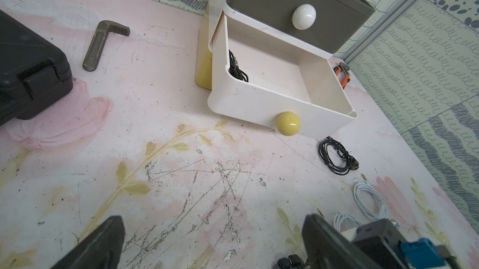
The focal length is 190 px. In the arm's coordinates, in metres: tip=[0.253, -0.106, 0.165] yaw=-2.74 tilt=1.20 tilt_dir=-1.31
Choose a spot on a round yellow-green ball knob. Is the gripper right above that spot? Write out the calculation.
Round yellow-green ball knob: pixel (288, 119)
Spot straight below the gripper: (164, 261)
Offset right in the image ≈ 0.111 m
Offset up in the image ≈ 0.127 m
Image right, in the arm's axes = (cos(yaw), sin(yaw)) = (cos(-2.74), sin(-2.74)) = (-0.920, -0.391)
Image up, in the arm's axes = (-sin(yaw), cos(yaw)) = (0.391, -0.920)
Move = offset right × image right + offset up × image up = 0.111 × (-0.920, -0.391) + 0.127 × (0.391, -0.920) = (-0.052, -0.160) m
New position = tip + move = (0.253, -0.106) + (-0.052, -0.160) = (0.201, -0.266) m
Length of the move = √((-0.052)² + (-0.160)²) = 0.168 m
Lined up (within 0.02 m)? 0.168 ≥ 0.02, so no
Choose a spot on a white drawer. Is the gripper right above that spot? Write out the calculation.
White drawer: pixel (293, 83)
Spot straight below the gripper: (164, 261)
Offset right in the image ≈ 0.179 m
Offset up in the image ≈ 0.247 m
Image right, in the arm's axes = (cos(yaw), sin(yaw)) = (cos(-2.74), sin(-2.74)) = (-0.920, -0.391)
Image up, in the arm's axes = (-sin(yaw), cos(yaw)) = (0.391, -0.920)
Move = offset right × image right + offset up × image up = 0.179 × (-0.920, -0.391) + 0.247 × (0.391, -0.920) = (-0.068, -0.297) m
New position = tip + move = (0.253, -0.106) + (-0.068, -0.297) = (0.185, -0.403) m
Length of the move = √((-0.068)² + (-0.297)²) = 0.305 m
Lined up (within 0.02 m)? 0.305 ≥ 0.02, so no
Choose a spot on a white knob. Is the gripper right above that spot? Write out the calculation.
White knob: pixel (305, 12)
Spot straight below the gripper: (164, 261)
Offset right in the image ≈ 0.110 m
Offset up in the image ≈ 0.231 m
Image right, in the arm's axes = (cos(yaw), sin(yaw)) = (cos(-2.74), sin(-2.74)) = (-0.920, -0.391)
Image up, in the arm's axes = (-sin(yaw), cos(yaw)) = (0.391, -0.920)
Move = offset right × image right + offset up × image up = 0.110 × (-0.920, -0.391) + 0.231 × (0.391, -0.920) = (-0.011, -0.256) m
New position = tip + move = (0.253, -0.106) + (-0.011, -0.256) = (0.242, -0.362) m
Length of the move = √((-0.011)² + (-0.256)²) = 0.256 m
Lined up (within 0.02 m)? 0.256 ≥ 0.02, so no
